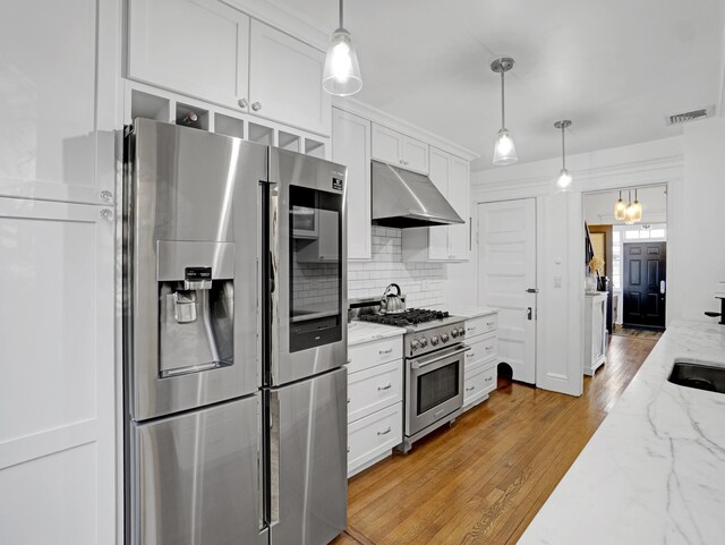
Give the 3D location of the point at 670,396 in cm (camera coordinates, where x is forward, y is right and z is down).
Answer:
(120, 96, 39)

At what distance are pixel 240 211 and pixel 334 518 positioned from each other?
5.08 feet

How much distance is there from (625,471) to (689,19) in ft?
7.36

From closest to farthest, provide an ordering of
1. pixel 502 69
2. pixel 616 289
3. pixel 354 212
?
pixel 502 69
pixel 354 212
pixel 616 289

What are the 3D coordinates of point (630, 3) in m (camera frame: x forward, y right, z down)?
(1.78, 1.24, -1.24)

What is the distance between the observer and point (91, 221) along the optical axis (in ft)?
4.32

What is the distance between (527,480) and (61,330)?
2.65 meters

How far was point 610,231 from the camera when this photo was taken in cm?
796

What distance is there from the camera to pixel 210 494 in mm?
1446

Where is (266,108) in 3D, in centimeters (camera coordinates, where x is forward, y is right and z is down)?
(182, -45, -78)

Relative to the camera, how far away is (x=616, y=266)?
321 inches

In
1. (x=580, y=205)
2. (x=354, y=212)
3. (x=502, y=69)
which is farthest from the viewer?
(x=580, y=205)

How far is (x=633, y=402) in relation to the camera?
1149 millimetres

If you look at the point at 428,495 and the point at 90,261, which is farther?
the point at 428,495

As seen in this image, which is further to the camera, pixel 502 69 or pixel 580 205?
pixel 580 205

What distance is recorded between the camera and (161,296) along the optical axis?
1365 millimetres

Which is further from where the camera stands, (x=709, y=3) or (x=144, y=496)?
(x=709, y=3)

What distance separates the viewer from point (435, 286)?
413 cm

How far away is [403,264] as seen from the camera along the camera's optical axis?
3.70 metres

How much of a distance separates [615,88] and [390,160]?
1.63 m

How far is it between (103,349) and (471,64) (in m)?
2.38

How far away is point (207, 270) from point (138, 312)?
264 millimetres

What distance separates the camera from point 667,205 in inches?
143
